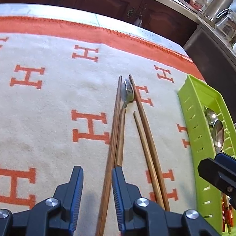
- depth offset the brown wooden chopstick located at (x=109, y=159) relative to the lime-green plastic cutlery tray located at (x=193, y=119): -8.0 centimeters
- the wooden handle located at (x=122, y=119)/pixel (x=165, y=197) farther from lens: The wooden handle located at (x=122, y=119)
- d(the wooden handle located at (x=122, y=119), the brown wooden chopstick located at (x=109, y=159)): 6.0 centimeters
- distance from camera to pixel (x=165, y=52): 42.8 centimeters
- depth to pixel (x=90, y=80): 24.4 centimeters
